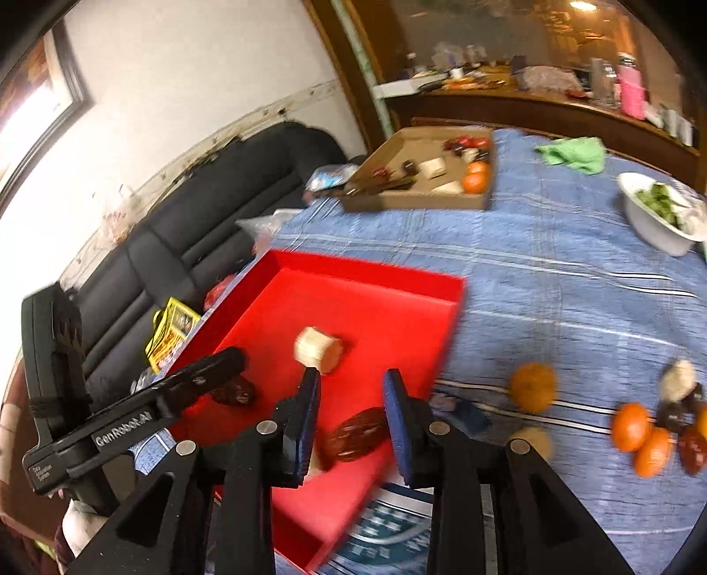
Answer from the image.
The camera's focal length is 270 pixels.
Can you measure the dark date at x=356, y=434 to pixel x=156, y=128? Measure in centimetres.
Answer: 139.9 cm
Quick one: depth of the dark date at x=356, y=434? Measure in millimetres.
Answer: 154 mm
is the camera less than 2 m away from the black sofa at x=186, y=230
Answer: Yes
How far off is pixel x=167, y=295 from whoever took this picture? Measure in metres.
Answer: 0.888 m
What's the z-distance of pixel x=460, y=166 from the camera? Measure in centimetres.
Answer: 38.4 cm
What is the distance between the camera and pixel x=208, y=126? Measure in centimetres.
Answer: 94.4 cm
